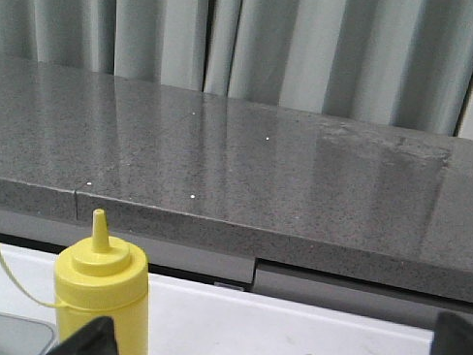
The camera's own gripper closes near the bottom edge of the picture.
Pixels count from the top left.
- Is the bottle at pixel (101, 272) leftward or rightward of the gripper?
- Left
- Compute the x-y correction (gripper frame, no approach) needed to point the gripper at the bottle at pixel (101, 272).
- 4.6 inches left; 2.8 inches down
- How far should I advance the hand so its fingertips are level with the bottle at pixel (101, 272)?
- About 7.1 inches
